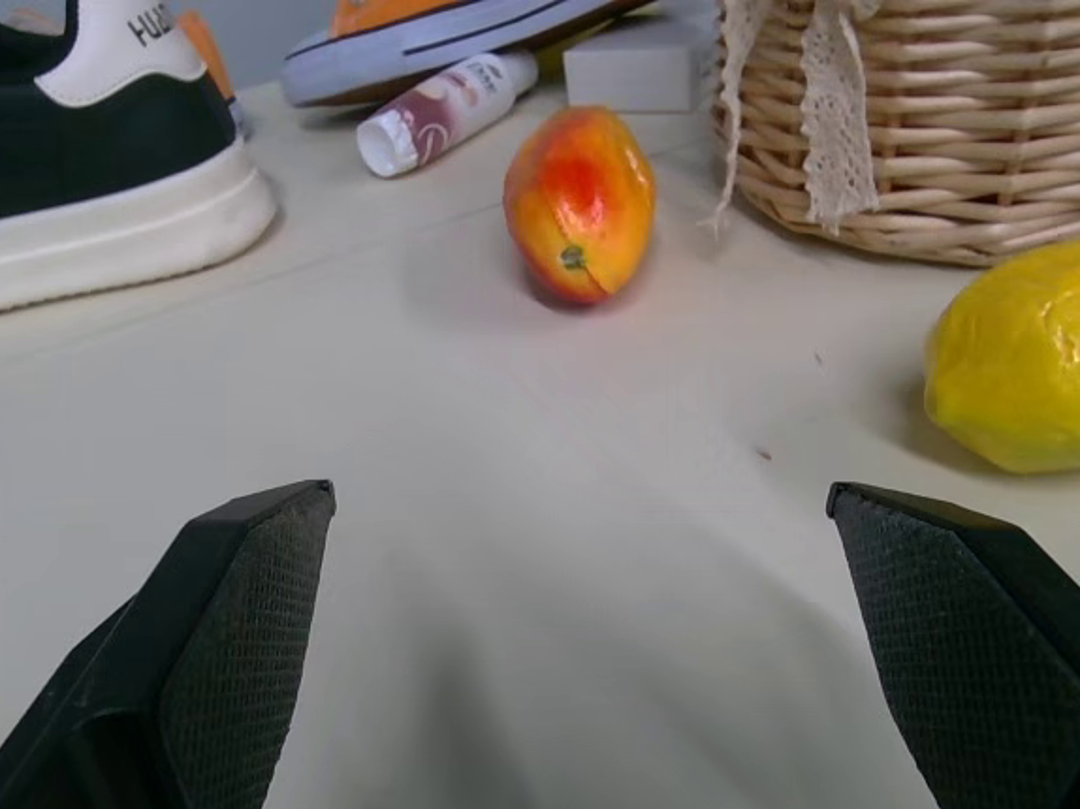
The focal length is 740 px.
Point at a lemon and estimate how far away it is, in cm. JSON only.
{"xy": [1024, 348], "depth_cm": 15.3}
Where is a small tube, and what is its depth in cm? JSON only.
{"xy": [471, 95], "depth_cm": 40.2}
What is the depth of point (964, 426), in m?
0.164
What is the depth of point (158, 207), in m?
0.322
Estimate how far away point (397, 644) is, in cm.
16.2
